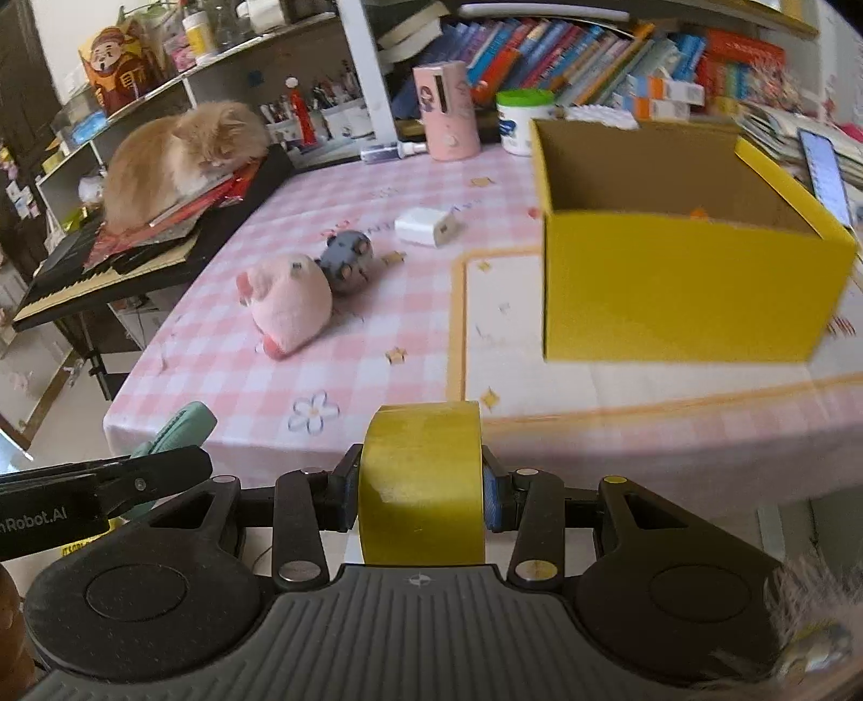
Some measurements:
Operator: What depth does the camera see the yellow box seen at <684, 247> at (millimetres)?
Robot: 187mm.
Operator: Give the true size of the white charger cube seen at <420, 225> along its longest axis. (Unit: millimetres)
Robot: 67mm.
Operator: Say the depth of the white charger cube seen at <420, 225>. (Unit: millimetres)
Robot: 409mm.
